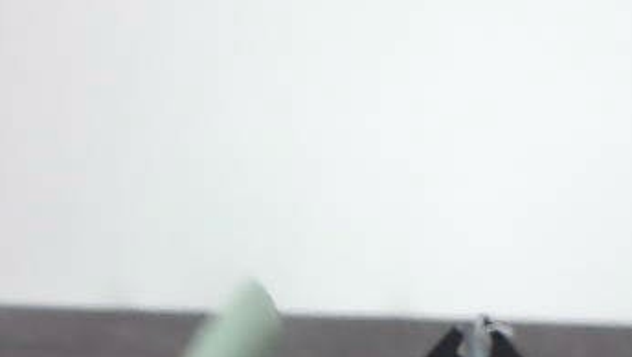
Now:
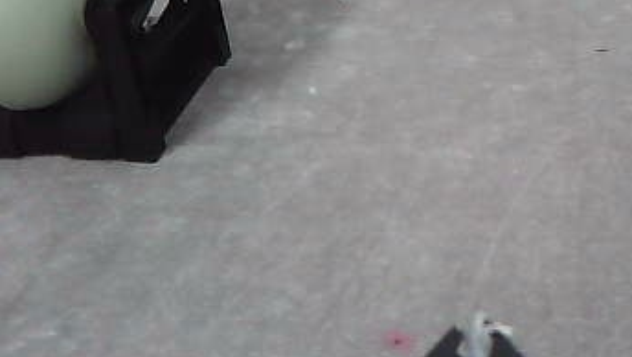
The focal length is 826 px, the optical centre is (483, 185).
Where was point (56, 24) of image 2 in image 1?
out of view
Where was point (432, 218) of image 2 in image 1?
out of view
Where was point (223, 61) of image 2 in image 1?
out of view
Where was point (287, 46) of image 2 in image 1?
out of view
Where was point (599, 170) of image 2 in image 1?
out of view
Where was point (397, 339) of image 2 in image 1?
out of view
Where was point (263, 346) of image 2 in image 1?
out of view
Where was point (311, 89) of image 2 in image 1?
out of view
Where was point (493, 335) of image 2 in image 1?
on the gripper
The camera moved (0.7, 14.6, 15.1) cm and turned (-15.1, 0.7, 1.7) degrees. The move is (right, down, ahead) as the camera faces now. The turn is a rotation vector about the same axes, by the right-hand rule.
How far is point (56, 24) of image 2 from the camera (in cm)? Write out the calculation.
Match in image 1: out of view, so can't triangulate
Depth by eye ~ 34.7 cm
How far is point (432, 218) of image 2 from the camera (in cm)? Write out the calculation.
Match in image 1: out of view, so can't triangulate
Depth by eye ~ 35.2 cm
